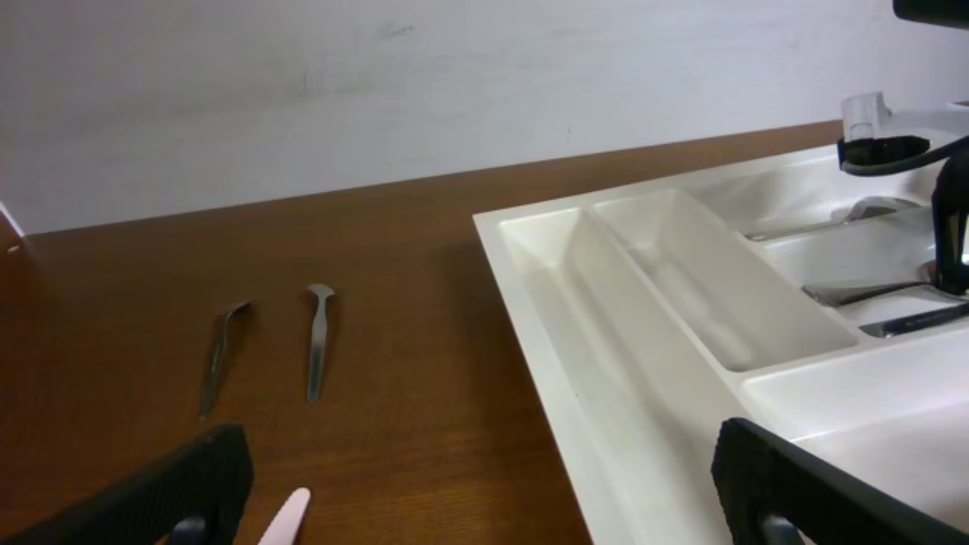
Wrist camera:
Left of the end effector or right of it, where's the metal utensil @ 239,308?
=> left
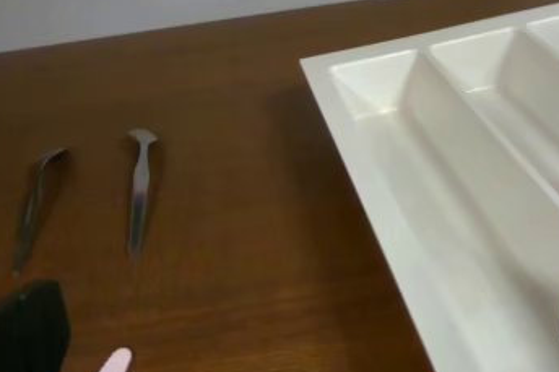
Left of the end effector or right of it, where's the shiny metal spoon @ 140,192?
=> left
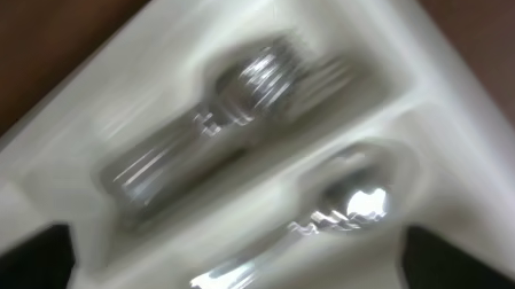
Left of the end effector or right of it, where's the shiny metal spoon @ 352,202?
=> right
